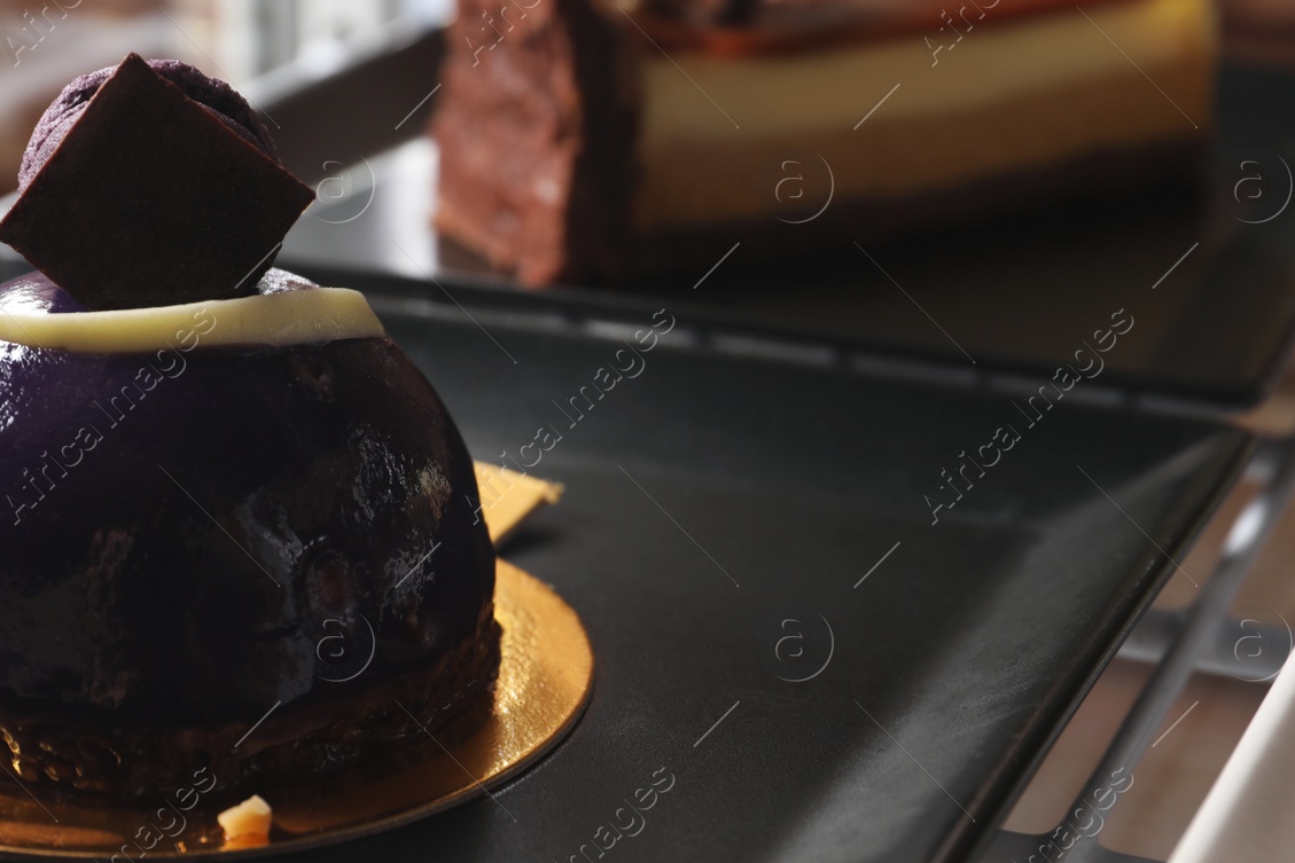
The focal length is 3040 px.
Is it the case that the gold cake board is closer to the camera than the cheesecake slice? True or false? true
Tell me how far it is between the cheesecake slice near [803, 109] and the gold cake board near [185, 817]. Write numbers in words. twenty-one centimetres
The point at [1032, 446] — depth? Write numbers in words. thirty-eight centimetres
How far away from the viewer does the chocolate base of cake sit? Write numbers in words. twenty-nine centimetres
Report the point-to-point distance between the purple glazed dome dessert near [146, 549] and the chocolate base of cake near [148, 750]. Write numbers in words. two centimetres
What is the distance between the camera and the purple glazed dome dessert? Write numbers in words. twenty-nine centimetres
